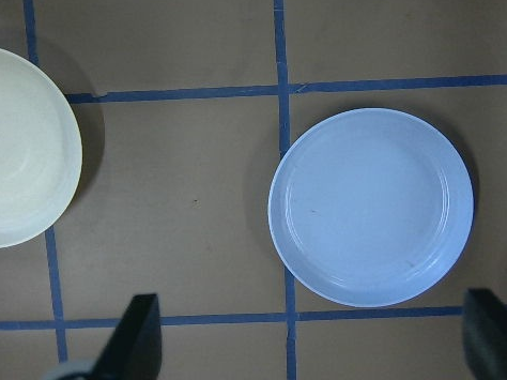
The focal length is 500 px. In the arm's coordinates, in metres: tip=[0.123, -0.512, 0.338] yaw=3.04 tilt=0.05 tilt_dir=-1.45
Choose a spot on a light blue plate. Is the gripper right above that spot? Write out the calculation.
Light blue plate: pixel (372, 207)
Going straight down, the gripper lands at: (288, 161)
Error right in the picture ≈ 0.083 m
Error up in the picture ≈ -0.050 m
Picture right, in the arm's axes = (cos(yaw), sin(yaw)) = (cos(3.04), sin(3.04)) = (-0.995, 0.101)
Picture up, in the arm's axes = (-sin(yaw), cos(yaw)) = (-0.101, -0.995)
Move = error right × picture right + error up × picture up = 0.083 × (-0.995, 0.101) + (-0.050) × (-0.101, -0.995) = (-0.078, 0.058) m
Goal = tip + move = (0.123, -0.512) + (-0.078, 0.058) = (0.045, -0.454) m
Distance to move = √((-0.078)² + 0.058²) = 0.097 m
Lined up (within 0.02 m)? 0.097 ≥ 0.02, so no
